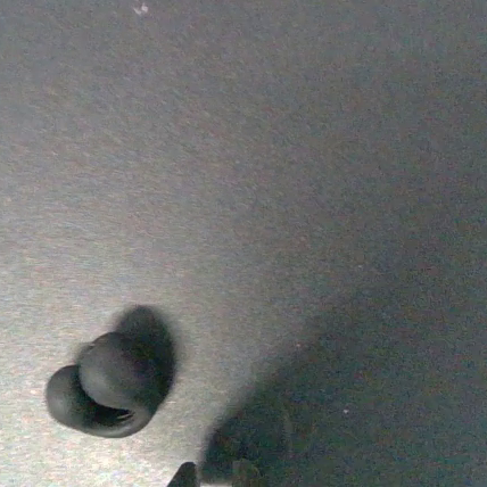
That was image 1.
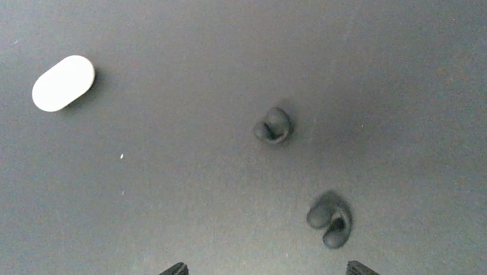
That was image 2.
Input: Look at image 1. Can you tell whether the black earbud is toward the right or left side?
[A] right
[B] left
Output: [B] left
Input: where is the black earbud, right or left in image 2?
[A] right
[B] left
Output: [A] right
